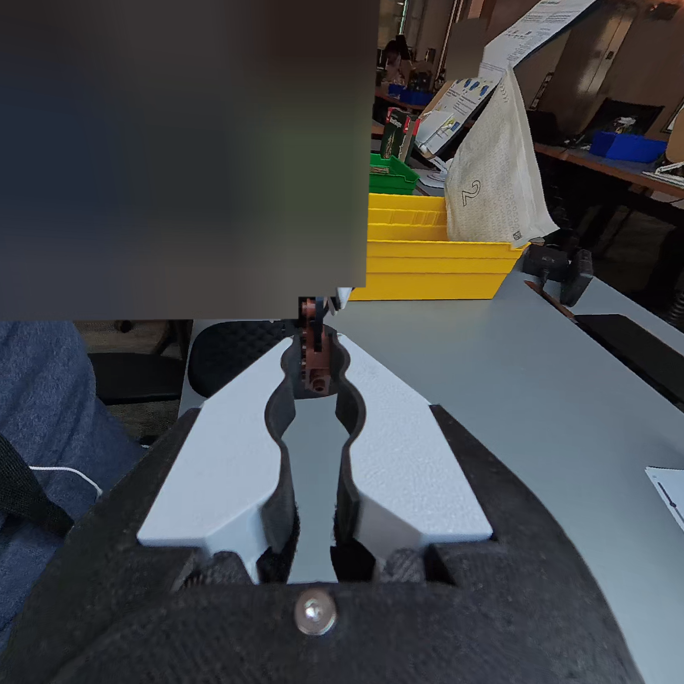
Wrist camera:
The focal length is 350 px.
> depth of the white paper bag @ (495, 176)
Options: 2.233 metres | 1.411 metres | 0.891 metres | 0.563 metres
0.563 metres
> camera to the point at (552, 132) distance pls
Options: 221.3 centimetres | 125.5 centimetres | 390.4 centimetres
221.3 centimetres
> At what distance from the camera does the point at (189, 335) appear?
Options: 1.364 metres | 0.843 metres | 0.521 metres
0.843 metres
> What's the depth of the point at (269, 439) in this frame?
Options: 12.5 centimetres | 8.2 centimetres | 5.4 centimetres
8.2 centimetres
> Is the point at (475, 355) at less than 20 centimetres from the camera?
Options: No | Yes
No
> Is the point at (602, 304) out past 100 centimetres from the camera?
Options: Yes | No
No
